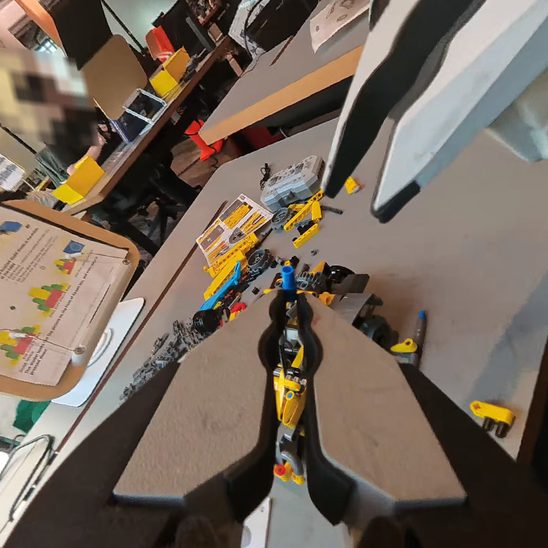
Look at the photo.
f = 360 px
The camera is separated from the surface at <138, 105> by 211.2 centimetres.
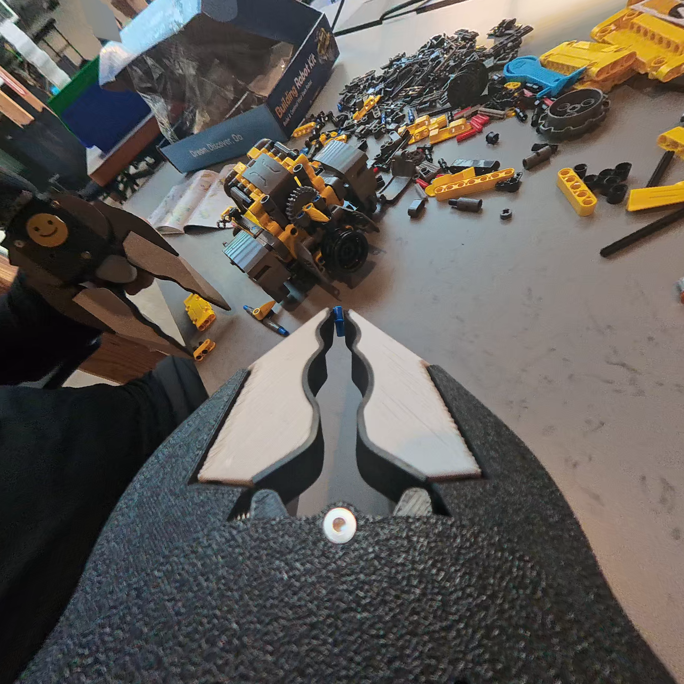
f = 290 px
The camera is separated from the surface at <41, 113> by 262.6 centimetres.
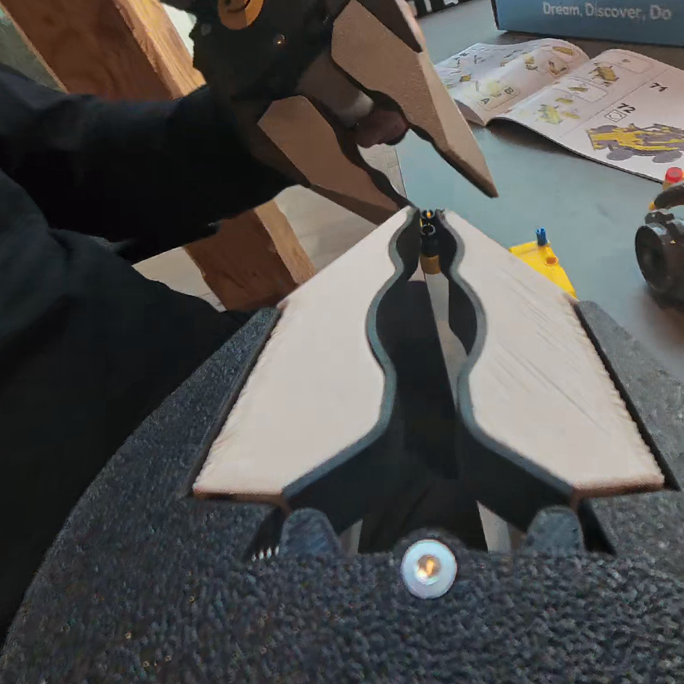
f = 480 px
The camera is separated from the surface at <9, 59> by 279.7 centimetres.
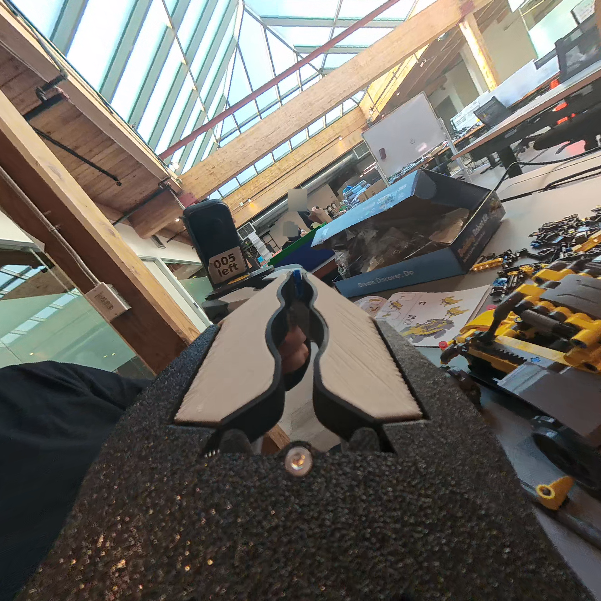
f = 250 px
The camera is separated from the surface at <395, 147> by 297.1 centimetres.
